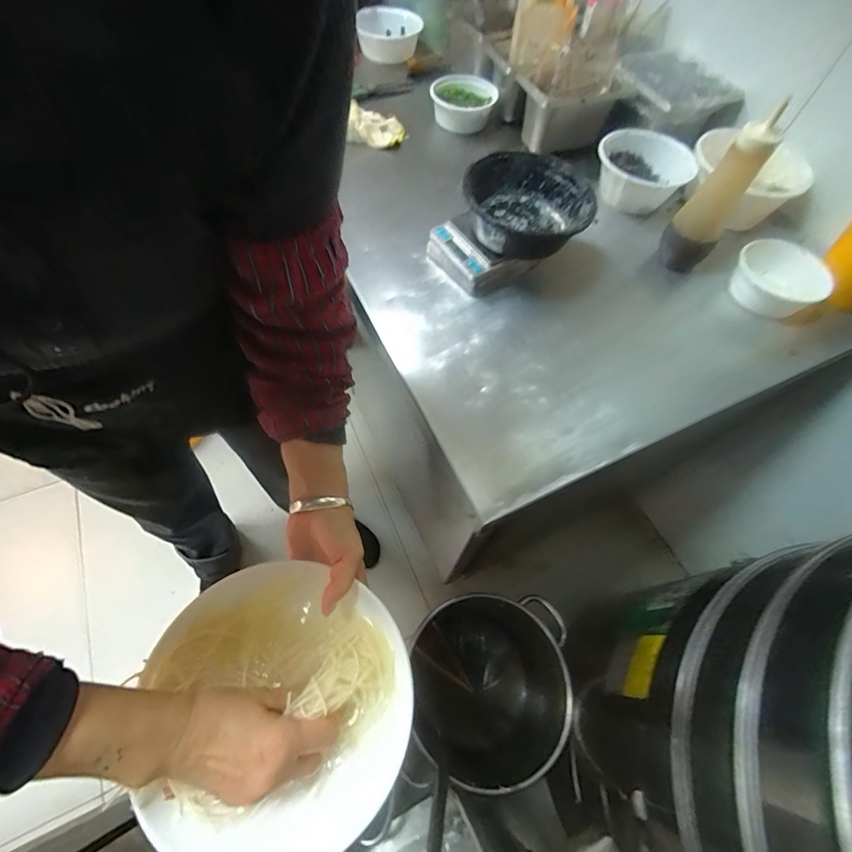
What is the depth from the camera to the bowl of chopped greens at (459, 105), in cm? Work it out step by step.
Opposite edges: (429, 94), (499, 94)
True span across the view ≈ 12.8 cm
Span in the image = 499 − 429 = 70 px
Focal length ≈ 420 px
Depth = focal length × true span / span in the image = 420 × 12.8 / 70 = 76.8 cm
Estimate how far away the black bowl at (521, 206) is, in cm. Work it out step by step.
Opposite edges: (465, 201), (597, 201)
True span across the view ≈ 17.4 cm
Span in the image = 597 − 465 = 132 px
Depth = focal length × true span / span in the image = 420 × 17.4 / 132 = 55.4 cm
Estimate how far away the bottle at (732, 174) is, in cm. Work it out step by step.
Opposite edges: (790, 96), (667, 269)
True span across the view ≈ 27.8 cm
Span in the image = √((790 − 667)² + (269 − 96)²) = 212 px
Depth = focal length × true span / span in the image = 420 × 27.8 / 212 = 55.1 cm
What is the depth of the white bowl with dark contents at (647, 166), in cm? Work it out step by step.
Opposite edges: (599, 171), (697, 171)
True span across the view ≈ 15.8 cm
Span in the image = 697 − 599 = 98 px
Depth = focal length × true span / span in the image = 420 × 15.8 / 98 = 67.7 cm
